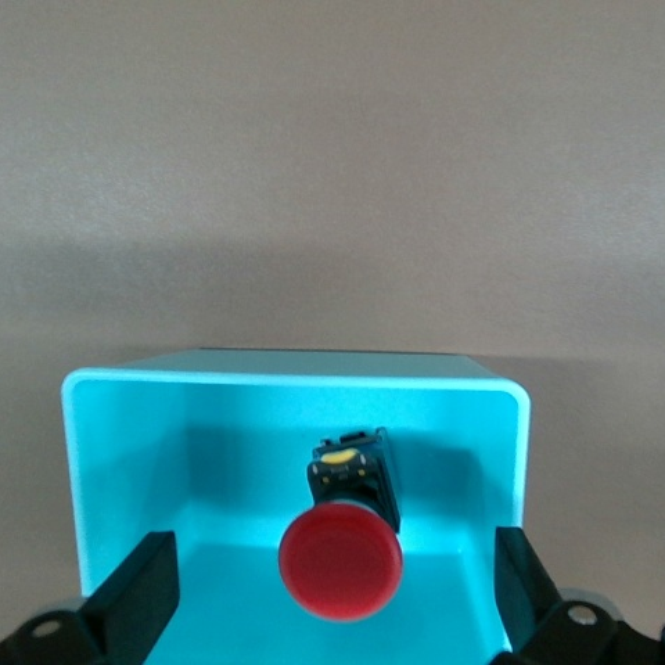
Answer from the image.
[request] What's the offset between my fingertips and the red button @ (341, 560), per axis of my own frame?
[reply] 0.1 centimetres to the right, 0.5 centimetres down and 0.2 centimetres back.
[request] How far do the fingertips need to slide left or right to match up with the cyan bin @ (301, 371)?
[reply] 1.4 centimetres to the left.
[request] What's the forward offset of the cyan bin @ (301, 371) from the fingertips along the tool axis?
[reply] 2.0 centimetres.
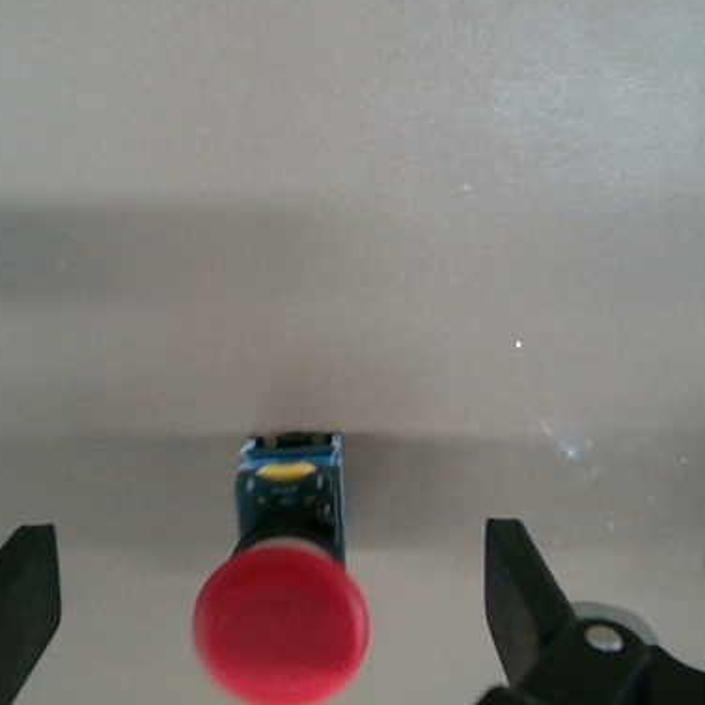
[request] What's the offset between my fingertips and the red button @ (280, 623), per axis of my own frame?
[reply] 0.1 centimetres to the right, 1.9 centimetres down and 0.3 centimetres back.
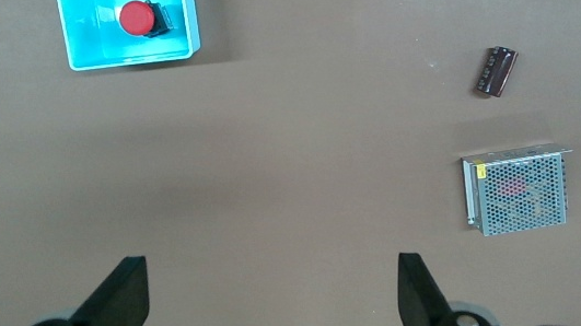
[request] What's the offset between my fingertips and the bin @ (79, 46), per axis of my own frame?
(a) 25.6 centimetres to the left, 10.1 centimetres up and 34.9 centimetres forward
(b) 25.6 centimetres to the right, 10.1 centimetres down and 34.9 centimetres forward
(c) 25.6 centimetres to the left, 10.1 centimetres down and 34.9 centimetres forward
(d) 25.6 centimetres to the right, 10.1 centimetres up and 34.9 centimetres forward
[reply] (a) 25.6 centimetres to the left, 10.1 centimetres up and 34.9 centimetres forward
